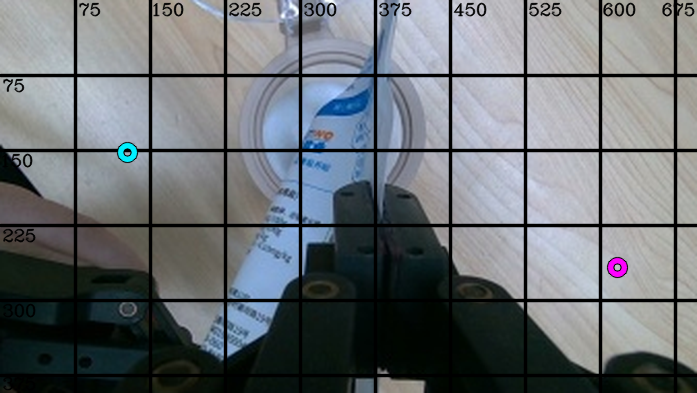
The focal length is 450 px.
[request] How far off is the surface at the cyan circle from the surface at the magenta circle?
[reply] 0.325 m
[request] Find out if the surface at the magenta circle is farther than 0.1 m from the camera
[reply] Yes
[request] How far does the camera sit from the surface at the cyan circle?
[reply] 0.270 m
